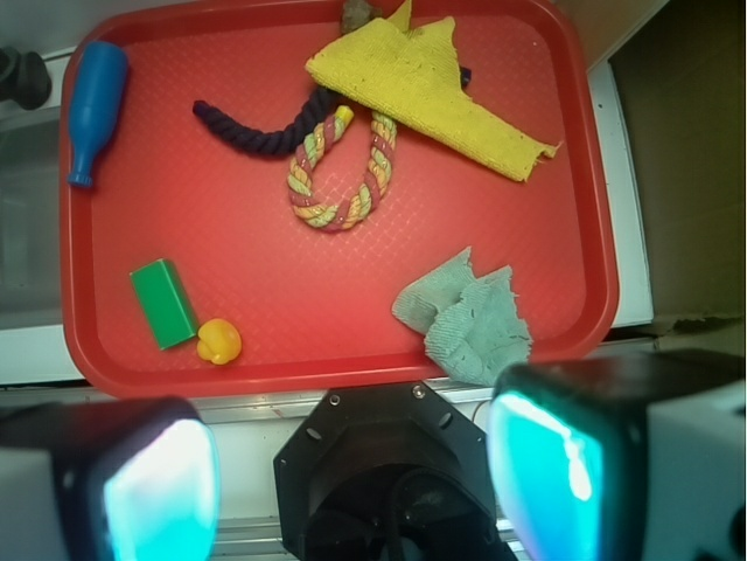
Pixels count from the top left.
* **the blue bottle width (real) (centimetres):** 3
